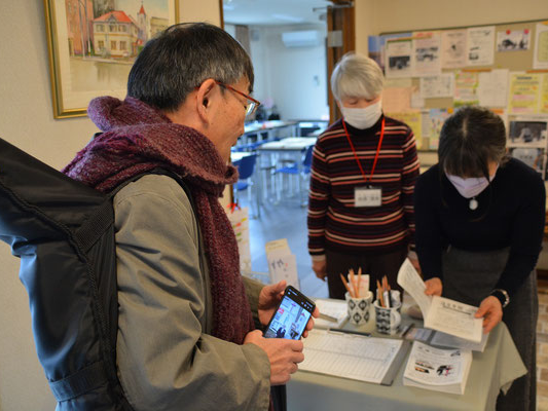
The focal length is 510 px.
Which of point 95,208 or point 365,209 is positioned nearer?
point 95,208

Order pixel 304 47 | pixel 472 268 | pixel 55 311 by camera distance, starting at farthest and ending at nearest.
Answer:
pixel 304 47
pixel 472 268
pixel 55 311

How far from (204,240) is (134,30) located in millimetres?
1071

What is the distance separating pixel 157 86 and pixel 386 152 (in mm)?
1540

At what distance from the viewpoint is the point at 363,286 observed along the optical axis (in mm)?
1775

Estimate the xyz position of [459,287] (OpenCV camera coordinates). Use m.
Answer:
(0.67, 0.30, 1.85)

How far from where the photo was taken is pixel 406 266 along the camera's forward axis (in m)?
1.57

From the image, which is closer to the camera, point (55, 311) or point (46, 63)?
point (55, 311)

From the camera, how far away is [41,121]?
4.52ft

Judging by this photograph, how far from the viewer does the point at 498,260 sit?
1783 mm

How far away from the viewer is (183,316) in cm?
74

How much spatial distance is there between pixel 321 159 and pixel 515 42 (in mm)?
2298

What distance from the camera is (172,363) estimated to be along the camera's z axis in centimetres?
72

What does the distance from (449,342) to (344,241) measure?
85cm

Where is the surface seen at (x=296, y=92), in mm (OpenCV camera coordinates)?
(516, -2561, 11628)

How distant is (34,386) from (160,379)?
0.92m

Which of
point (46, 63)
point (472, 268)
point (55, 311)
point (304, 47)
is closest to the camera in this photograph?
point (55, 311)

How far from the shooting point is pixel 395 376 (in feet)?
4.60

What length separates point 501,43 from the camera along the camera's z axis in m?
3.76

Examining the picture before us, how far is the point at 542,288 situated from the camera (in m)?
3.91

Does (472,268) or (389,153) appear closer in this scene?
(472,268)

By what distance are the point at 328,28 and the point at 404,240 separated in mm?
1914

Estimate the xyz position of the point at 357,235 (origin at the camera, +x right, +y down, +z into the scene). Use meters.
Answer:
(0.37, 0.14, 2.29)
